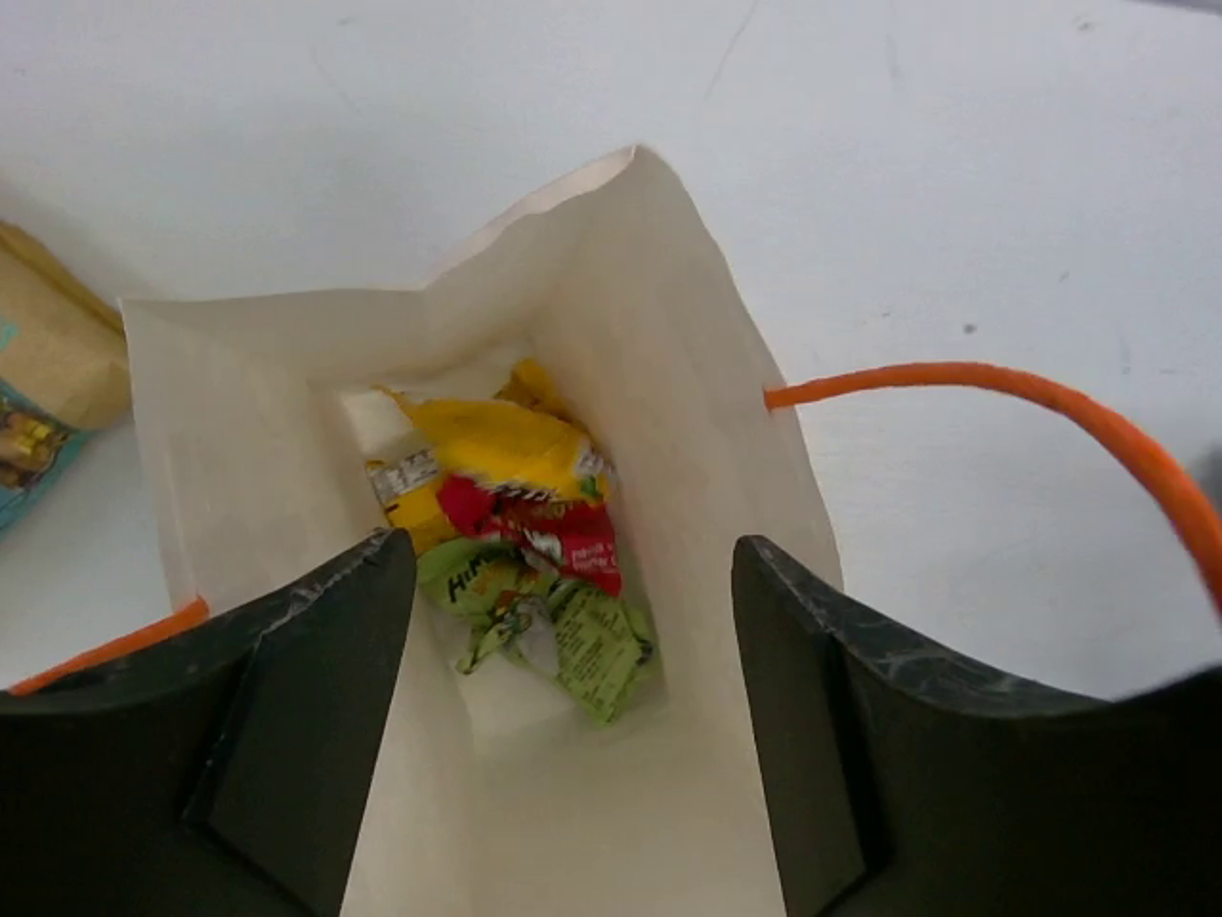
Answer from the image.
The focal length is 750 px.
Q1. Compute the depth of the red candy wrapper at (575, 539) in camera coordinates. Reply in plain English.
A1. The depth is 38.9 cm.

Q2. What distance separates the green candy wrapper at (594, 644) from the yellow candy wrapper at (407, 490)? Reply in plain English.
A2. Somewhere around 12.9 cm.

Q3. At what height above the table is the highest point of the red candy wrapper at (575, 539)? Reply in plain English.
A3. It reaches 3.9 cm.

